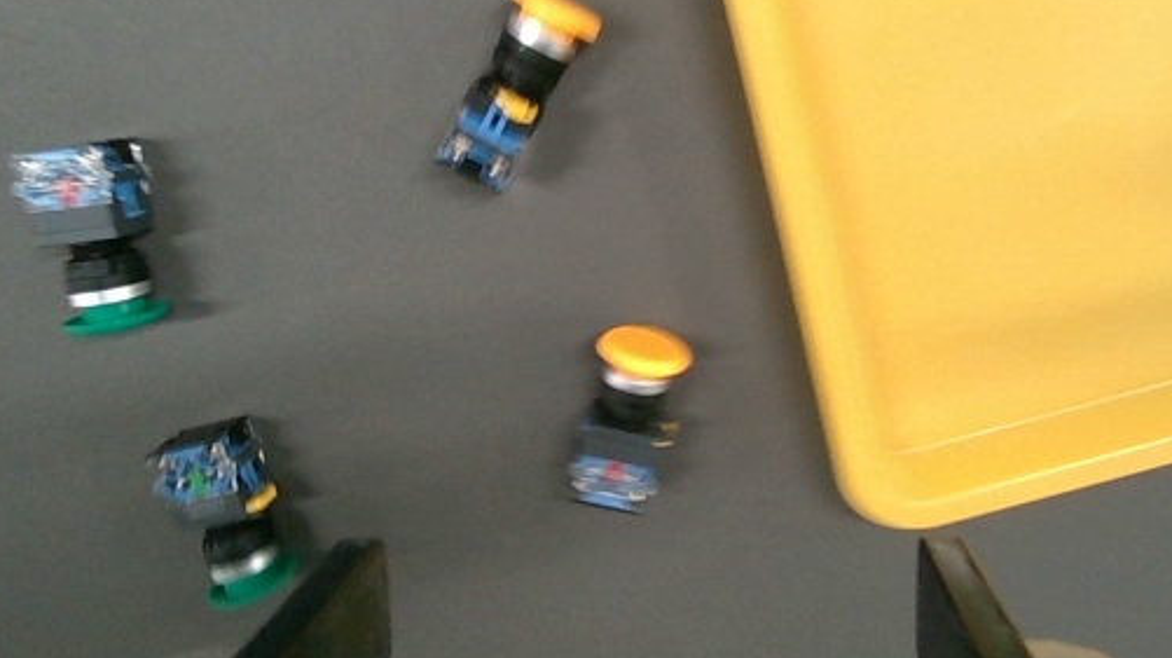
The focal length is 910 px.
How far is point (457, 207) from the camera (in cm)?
39.4
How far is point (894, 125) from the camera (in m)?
0.394
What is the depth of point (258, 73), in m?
0.374
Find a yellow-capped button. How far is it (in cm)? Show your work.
Position in the image: (644, 352)
Edge pixels: (597, 352), (691, 352)
Size in pixels = 691 - 597 = 94 px
True size ~ 4.2 cm
Depth = focal length * true size / size in pixels = 910 * 4.2 / 94 = 40.7 cm
